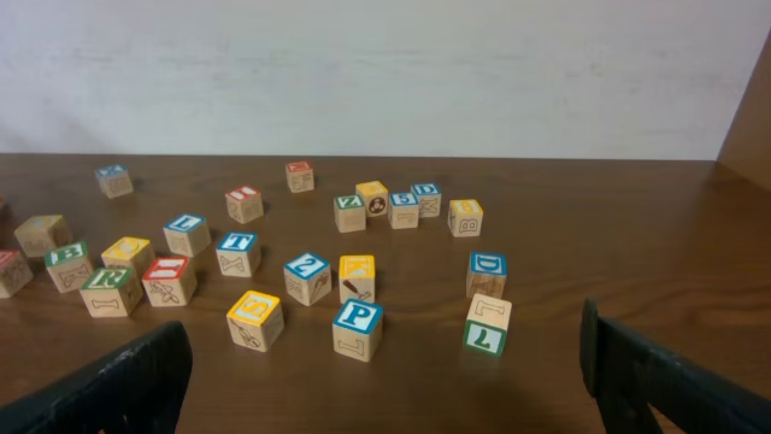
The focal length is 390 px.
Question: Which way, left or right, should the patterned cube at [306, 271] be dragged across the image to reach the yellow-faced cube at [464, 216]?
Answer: Right

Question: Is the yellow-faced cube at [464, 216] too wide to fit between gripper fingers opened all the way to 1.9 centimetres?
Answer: Yes

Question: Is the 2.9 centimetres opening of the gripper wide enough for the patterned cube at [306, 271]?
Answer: No

